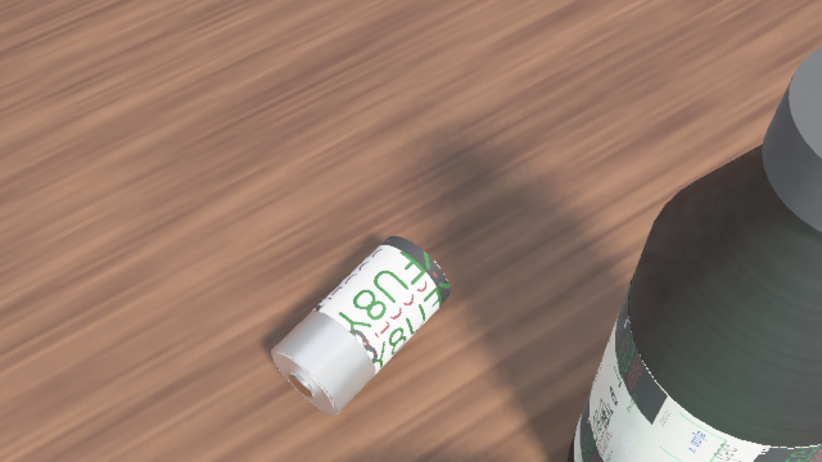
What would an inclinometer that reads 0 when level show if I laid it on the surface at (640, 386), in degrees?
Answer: 90 deg
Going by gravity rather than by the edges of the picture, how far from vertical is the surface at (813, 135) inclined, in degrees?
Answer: 90 deg
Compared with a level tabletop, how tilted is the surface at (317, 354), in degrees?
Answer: 9 deg
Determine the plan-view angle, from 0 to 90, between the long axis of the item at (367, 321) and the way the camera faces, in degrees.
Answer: 41 deg
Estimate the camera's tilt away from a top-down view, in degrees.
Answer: 33 deg
